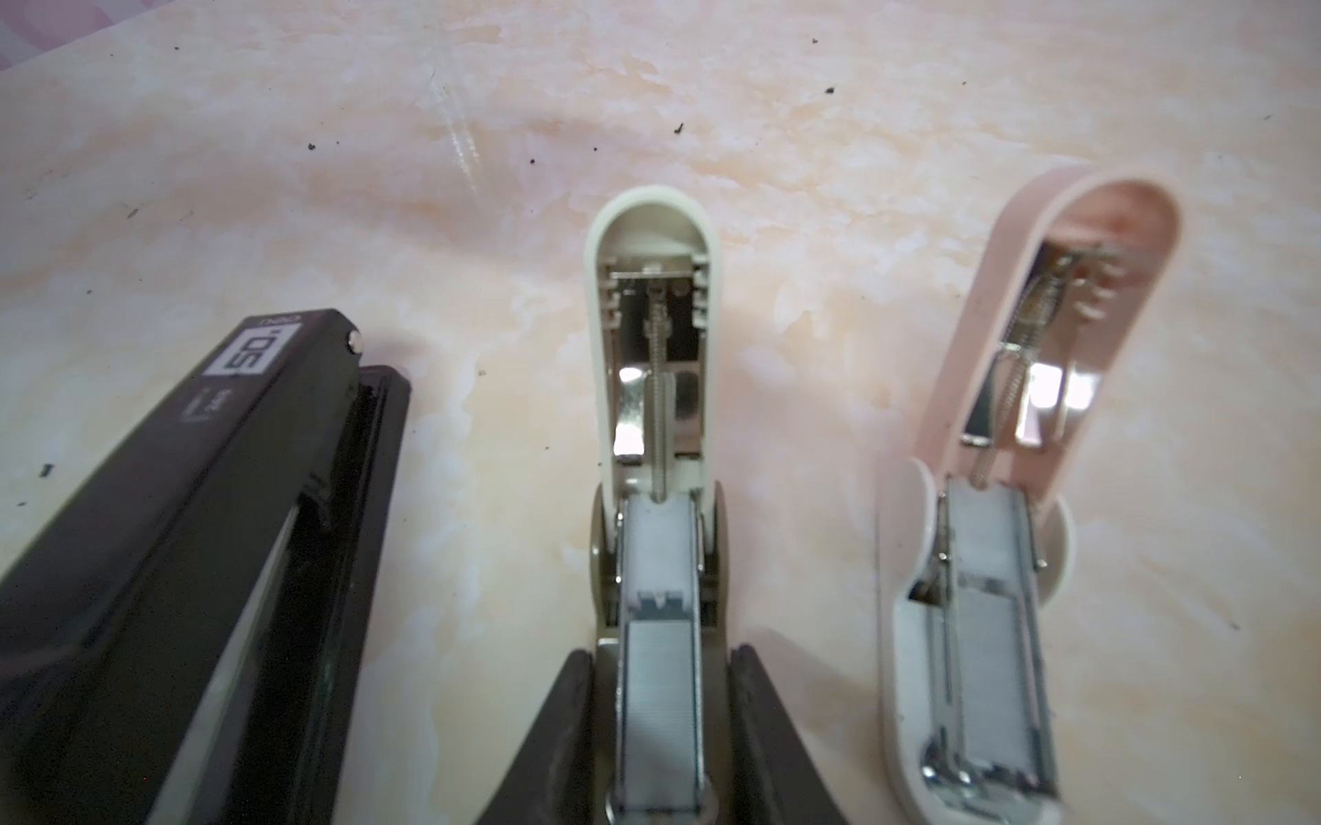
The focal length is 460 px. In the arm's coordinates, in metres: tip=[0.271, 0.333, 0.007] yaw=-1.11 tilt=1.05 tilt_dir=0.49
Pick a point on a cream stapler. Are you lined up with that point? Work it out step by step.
Cream stapler: at (646, 204)
Going straight down, the gripper lands at: (651, 676)
Gap right in the image ≈ 0.004 m
Gap up in the image ≈ 0.051 m
Image right, in the arm's axes = (cos(yaw), sin(yaw)) = (cos(-1.11), sin(-1.11)) = (0.445, -0.896)
Image up, in the arm's axes = (-sin(yaw), cos(yaw)) = (0.896, 0.445)
Move = gap right · image right + gap up · image up = 0.004 · (0.445, -0.896) + 0.051 · (0.896, 0.445) = (0.047, 0.019) m
Goal = tip + move = (0.271, 0.333) + (0.047, 0.019) = (0.318, 0.352) m
Distance to move = √(0.047² + 0.019²) = 0.051 m
Lined up (within 0.02 m)? 0.051 ≥ 0.02, so no
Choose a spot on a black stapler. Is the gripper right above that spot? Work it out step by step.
Black stapler: at (179, 573)
Going straight down, the gripper lands at: (651, 676)
Gap right in the image ≈ -0.070 m
Gap up in the image ≈ 0.010 m
Image right, in the arm's axes = (cos(yaw), sin(yaw)) = (cos(-1.11), sin(-1.11)) = (0.445, -0.896)
Image up, in the arm's axes = (-sin(yaw), cos(yaw)) = (0.896, 0.445)
Move = gap right · image right + gap up · image up = -0.070 · (0.445, -0.896) + 0.010 · (0.896, 0.445) = (-0.022, 0.067) m
Goal = tip + move = (0.271, 0.333) + (-0.022, 0.067) = (0.249, 0.400) m
Distance to move = √((-0.022)² + 0.067²) = 0.071 m
Lined up (within 0.02 m)? 0.071 ≥ 0.02, so no
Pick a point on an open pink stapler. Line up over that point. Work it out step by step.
Open pink stapler: at (975, 335)
Going straight down, the gripper lands at: (651, 676)
Gap right in the image ≈ 0.062 m
Gap up in the image ≈ 0.047 m
Image right, in the arm's axes = (cos(yaw), sin(yaw)) = (cos(-1.11), sin(-1.11)) = (0.445, -0.896)
Image up, in the arm's axes = (-sin(yaw), cos(yaw)) = (0.896, 0.445)
Move = gap right · image right + gap up · image up = 0.062 · (0.445, -0.896) + 0.047 · (0.896, 0.445) = (0.070, -0.035) m
Goal = tip + move = (0.271, 0.333) + (0.070, -0.035) = (0.341, 0.298) m
Distance to move = √(0.070² + (-0.035)²) = 0.078 m
Lined up already (within 0.02 m)? 0.078 ≥ 0.02, so no
